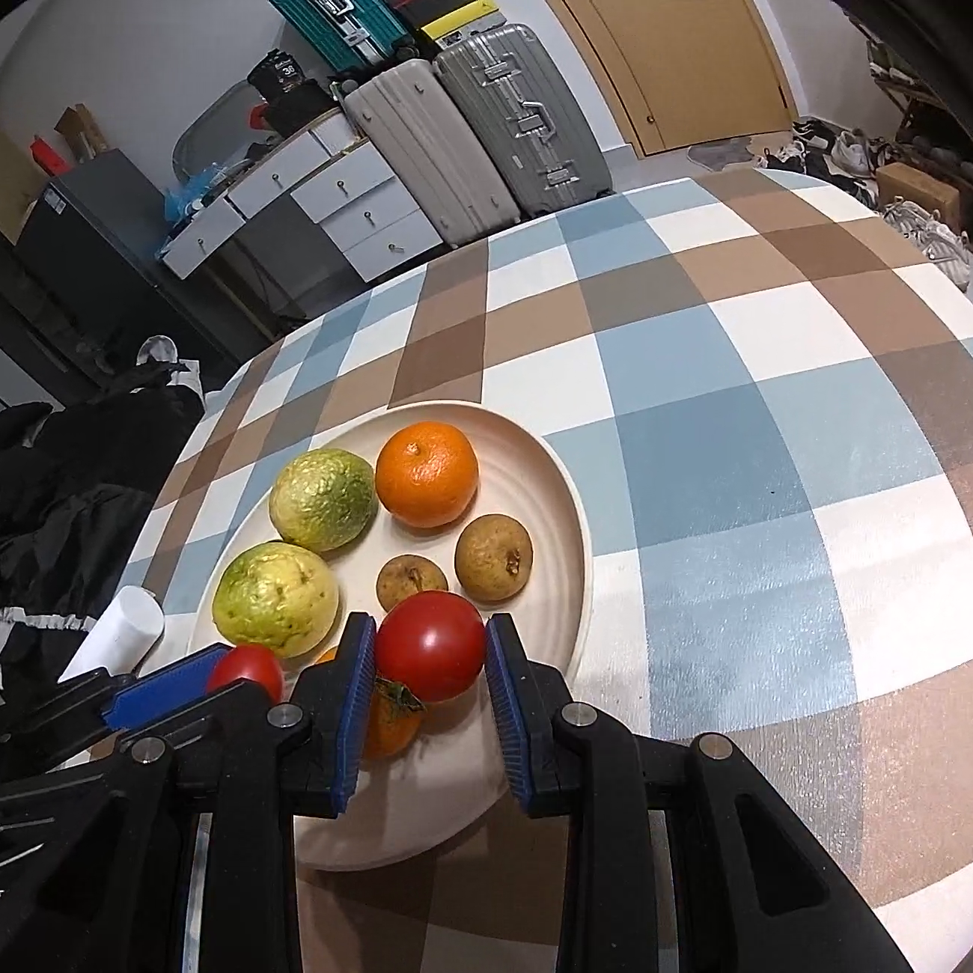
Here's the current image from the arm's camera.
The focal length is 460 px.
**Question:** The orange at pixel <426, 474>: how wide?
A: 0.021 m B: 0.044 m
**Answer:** B

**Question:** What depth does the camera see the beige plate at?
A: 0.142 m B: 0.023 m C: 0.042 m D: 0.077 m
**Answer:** A

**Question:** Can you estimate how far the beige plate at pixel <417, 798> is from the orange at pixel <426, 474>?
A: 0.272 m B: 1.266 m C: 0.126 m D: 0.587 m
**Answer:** C

